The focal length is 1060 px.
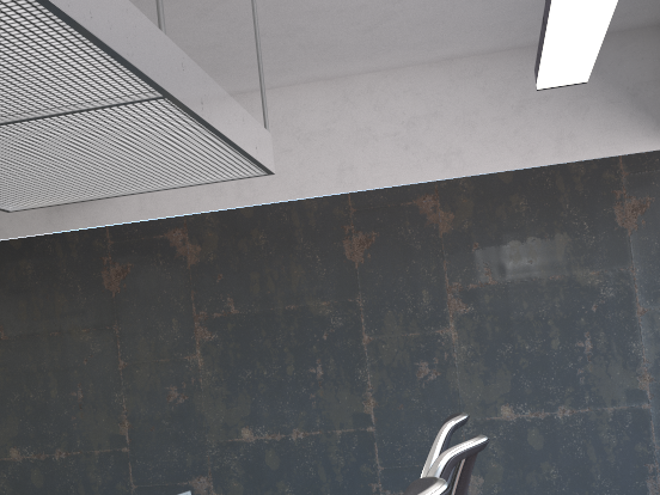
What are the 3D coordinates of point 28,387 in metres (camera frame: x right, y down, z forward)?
(-2.25, 1.05, 7.72)

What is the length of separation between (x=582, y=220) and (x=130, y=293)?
3187mm

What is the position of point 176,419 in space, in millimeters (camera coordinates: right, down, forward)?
(-1106, 1237, 7534)

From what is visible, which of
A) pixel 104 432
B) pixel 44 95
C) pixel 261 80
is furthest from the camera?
pixel 104 432

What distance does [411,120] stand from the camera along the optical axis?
7468mm

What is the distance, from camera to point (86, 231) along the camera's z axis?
25.4 feet

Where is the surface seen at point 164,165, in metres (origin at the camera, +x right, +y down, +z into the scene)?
(-0.72, -0.36, 4.59)

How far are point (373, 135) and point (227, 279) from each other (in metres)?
1.44

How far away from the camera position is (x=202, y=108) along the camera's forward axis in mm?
3755

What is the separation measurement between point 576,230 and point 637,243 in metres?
0.39

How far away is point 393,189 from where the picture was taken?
7.45 m

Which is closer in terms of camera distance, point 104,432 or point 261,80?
point 261,80

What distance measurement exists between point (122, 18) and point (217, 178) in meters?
2.09

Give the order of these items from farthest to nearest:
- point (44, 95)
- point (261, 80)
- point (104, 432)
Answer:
point (104, 432) > point (261, 80) > point (44, 95)

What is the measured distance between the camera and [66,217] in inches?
306

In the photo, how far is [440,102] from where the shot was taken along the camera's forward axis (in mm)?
7453

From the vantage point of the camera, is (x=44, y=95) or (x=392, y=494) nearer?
(x=44, y=95)

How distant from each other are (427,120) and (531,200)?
0.89 metres

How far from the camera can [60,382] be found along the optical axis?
302 inches

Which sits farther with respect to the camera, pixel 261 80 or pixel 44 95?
pixel 261 80

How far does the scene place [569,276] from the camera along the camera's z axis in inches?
284

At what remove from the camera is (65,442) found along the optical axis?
7638 millimetres

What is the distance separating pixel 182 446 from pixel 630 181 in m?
3.56
